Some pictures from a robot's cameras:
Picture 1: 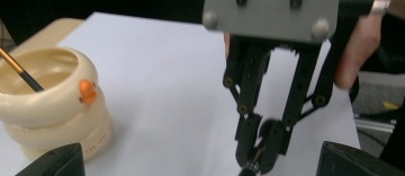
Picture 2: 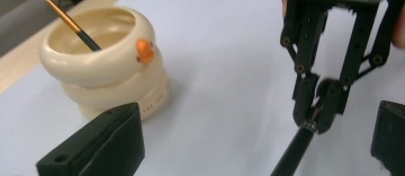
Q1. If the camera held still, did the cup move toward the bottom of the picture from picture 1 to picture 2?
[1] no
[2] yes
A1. [1]

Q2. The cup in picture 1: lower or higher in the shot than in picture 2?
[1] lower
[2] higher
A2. [1]

